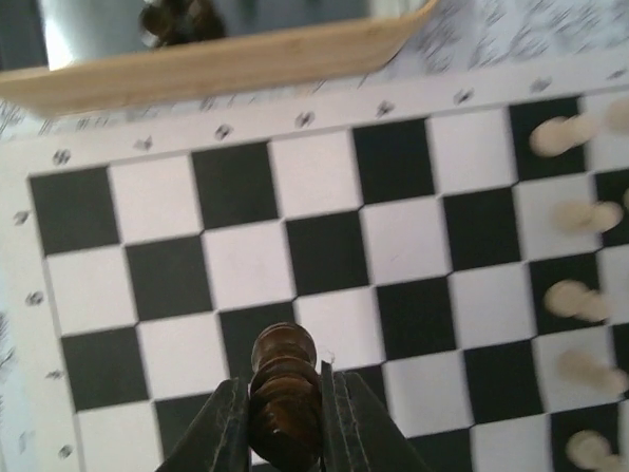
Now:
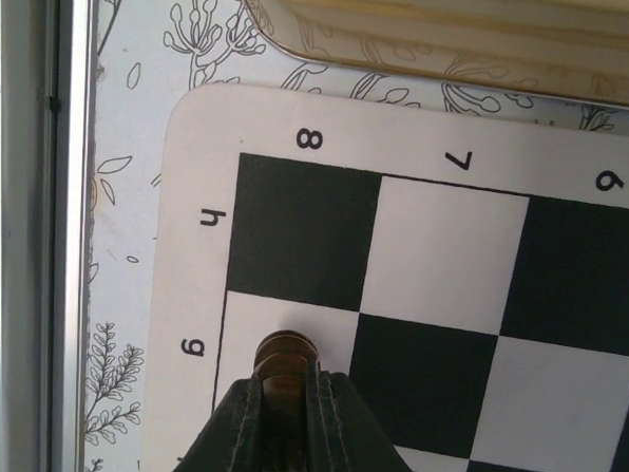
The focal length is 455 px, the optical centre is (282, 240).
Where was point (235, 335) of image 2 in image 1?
[58, 281]
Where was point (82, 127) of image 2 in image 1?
out of view
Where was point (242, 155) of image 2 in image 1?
[27, 178]
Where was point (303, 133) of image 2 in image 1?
[56, 156]
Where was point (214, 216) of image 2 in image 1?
[23, 217]
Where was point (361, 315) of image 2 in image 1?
[124, 245]
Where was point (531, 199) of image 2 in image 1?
[189, 153]
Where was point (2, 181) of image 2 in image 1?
out of view
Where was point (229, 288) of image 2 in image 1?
[46, 254]
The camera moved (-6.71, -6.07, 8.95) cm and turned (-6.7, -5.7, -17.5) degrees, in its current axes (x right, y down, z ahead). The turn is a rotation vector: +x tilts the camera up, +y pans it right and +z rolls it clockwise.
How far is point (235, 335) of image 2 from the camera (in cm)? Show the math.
Match in image 1: (58, 281)
Lens distortion: small
Without the rotation = (58, 281) rotated by (6.7, 5.7, 17.5) degrees = (116, 168)
Parallax in y = 168 - 335 = -167 px
Pixels from centre = 168 - 240 = -72 px
Depth = (focal length * move down - pixels from centre * move ahead) / parallax = (455 * (-6.07) - (-72) * 8.95) / (-167) = (-2761.85 - (-644.4)) / (-167) = -2117.45 / (-167) = 12.7 cm
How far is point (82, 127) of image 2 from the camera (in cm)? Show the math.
Match in image 1: out of view, so can't triangulate
Estimated depth: about 12.4 cm
